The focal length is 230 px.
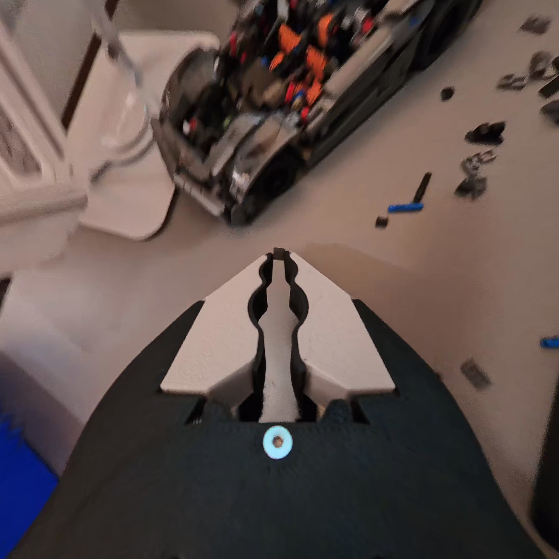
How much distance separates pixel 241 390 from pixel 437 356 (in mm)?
158

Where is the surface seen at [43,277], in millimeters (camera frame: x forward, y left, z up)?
(261, 262, 2)

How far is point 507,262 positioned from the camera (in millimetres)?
164

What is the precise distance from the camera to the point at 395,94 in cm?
19.7

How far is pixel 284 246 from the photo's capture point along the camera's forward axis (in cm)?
20.3

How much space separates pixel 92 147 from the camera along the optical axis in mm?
260

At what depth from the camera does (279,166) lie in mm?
175

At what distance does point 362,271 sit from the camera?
0.185m

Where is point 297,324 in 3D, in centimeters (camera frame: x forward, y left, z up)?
(19.3, -1.5, -3.7)

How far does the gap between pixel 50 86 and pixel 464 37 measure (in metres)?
0.459

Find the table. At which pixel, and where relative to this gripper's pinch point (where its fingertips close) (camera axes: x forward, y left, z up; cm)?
(393, 287), offset (2.7, -8.7, -2.2)

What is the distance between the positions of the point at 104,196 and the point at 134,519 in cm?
29.8

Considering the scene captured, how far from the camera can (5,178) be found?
0.100m

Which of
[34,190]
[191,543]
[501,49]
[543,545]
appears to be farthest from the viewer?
[501,49]

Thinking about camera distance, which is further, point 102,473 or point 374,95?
point 374,95

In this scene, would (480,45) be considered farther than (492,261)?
Yes

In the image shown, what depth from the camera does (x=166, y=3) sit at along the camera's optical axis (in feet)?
0.892

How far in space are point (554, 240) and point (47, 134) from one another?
0.294m
